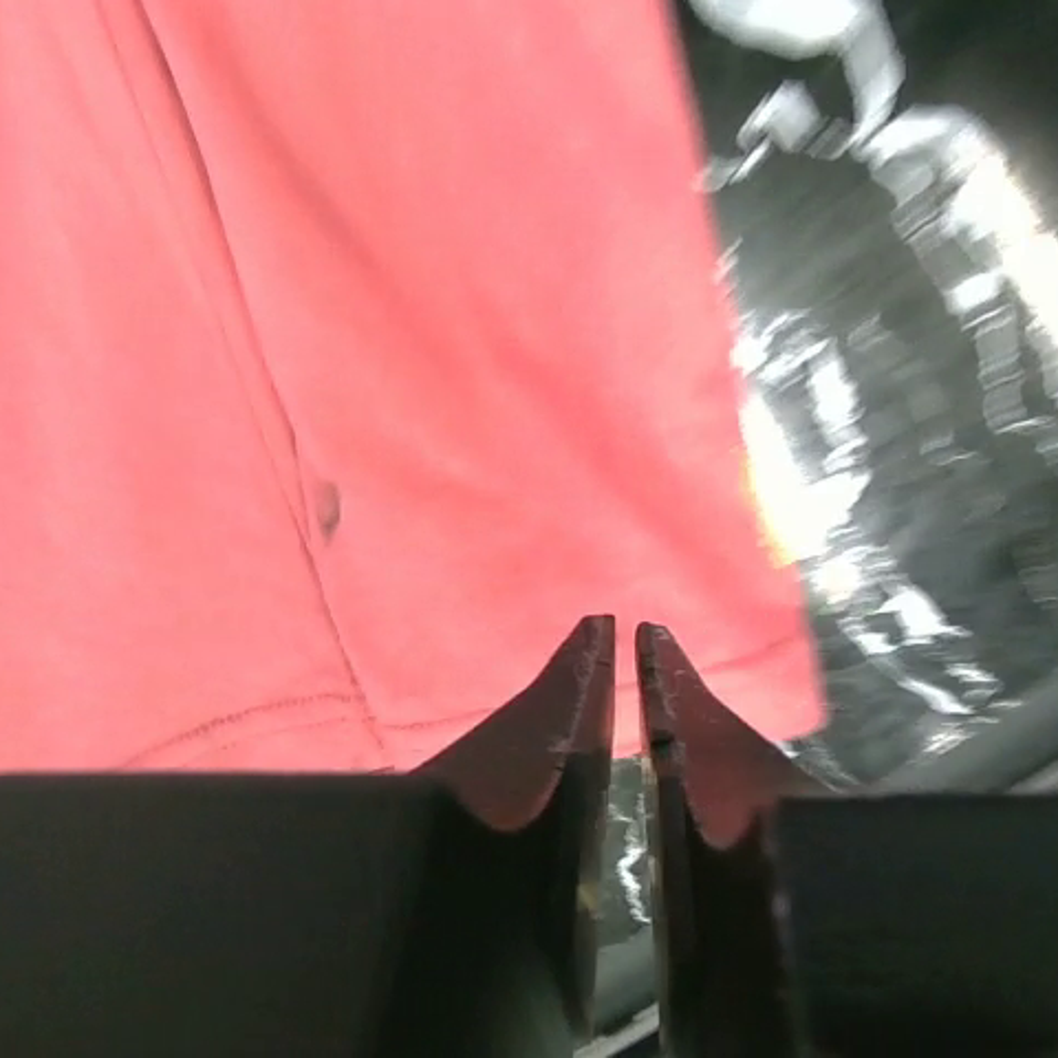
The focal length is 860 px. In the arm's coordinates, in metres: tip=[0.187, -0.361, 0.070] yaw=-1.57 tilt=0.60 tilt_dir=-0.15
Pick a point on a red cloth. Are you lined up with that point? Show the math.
Red cloth: pixel (331, 386)
Spot straight below the gripper: (605, 560)
Gap right in the picture ~ -0.058 m
Gap up in the picture ~ 0.040 m
Picture right, in the arm's axes = (cos(yaw), sin(yaw)) = (cos(-1.57), sin(-1.57)) = (0.001, -1.000)
Picture up, in the arm's axes = (-sin(yaw), cos(yaw)) = (1.000, 0.001)
Move = gap right * picture right + gap up * picture up = -0.058 * (0.001, -1.000) + 0.040 * (1.000, 0.001) = (0.040, 0.058) m
New position = tip + move = (0.187, -0.361) + (0.040, 0.058) = (0.227, -0.303) m
Distance to move = sqrt(0.040**2 + 0.058**2) = 0.070 m
Lined up (within 0.02 m)? 0.070 >= 0.02, so no
